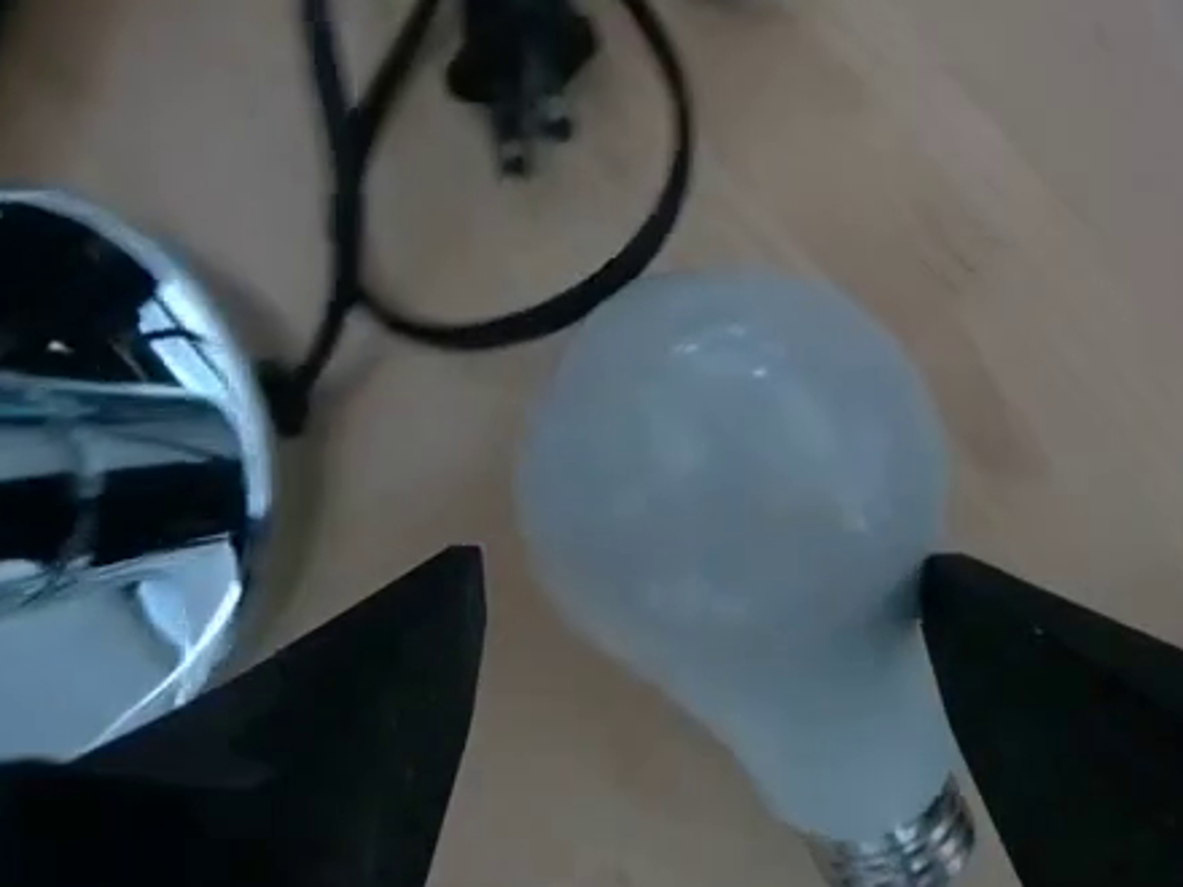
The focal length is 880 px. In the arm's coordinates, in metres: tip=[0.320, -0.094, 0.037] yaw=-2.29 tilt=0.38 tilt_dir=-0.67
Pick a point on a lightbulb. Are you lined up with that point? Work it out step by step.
Lightbulb: pixel (740, 538)
Where the gripper would land: (707, 572)
Gap right in the image: about 0.004 m
Gap up in the image: about 0.005 m
Image right, in the arm's axes = (cos(yaw), sin(yaw)) = (cos(-2.29), sin(-2.29)) = (-0.659, -0.752)
Image up, in the arm's axes = (-sin(yaw), cos(yaw)) = (0.752, -0.659)
Move = gap right * image right + gap up * image up = 0.004 * (-0.659, -0.752) + 0.005 * (0.752, -0.659) = (0.001, -0.006) m
Target = tip + move = (0.320, -0.094) + (0.001, -0.006) = (0.321, -0.100) m
Distance to move = sqrt(0.001^2 + (-0.006)^2) = 0.006 m
Lined up (within 0.02 m)? 0.006 < 0.02, so yes
